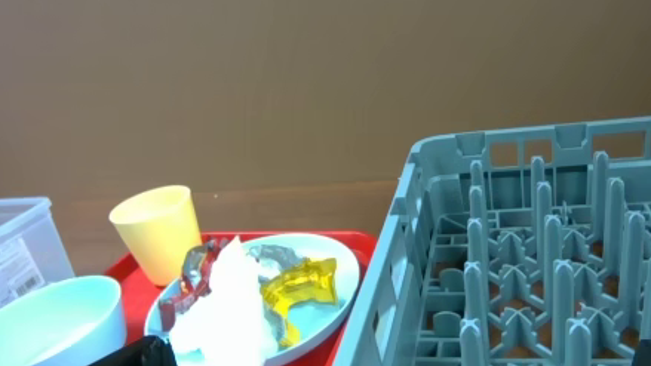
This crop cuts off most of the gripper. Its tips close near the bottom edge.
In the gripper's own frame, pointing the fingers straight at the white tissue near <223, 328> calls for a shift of 12.6 cm to the left and 16.3 cm down.
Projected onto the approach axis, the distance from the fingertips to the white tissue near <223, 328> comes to 19.5 cm.
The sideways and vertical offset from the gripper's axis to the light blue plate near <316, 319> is 6.7 cm to the left and 18.5 cm down.
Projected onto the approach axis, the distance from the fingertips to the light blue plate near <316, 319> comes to 23.2 cm.
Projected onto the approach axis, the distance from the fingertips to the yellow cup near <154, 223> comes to 31.3 cm.
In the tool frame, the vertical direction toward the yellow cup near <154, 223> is down.
